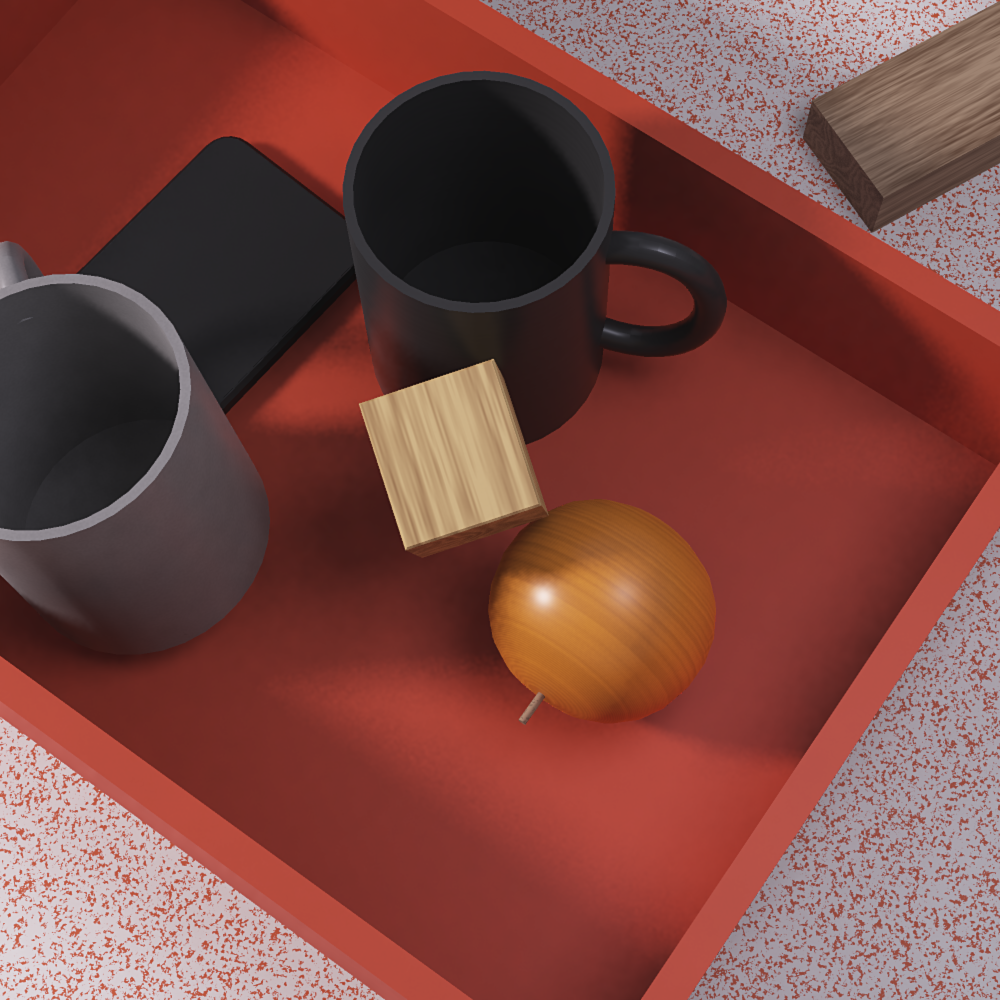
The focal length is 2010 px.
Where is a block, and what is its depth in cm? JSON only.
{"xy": [453, 459], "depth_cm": 55.4}
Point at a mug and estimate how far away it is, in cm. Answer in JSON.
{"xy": [500, 230], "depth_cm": 66.9}
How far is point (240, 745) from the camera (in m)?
0.623
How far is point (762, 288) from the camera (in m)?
0.650
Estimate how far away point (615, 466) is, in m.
0.653
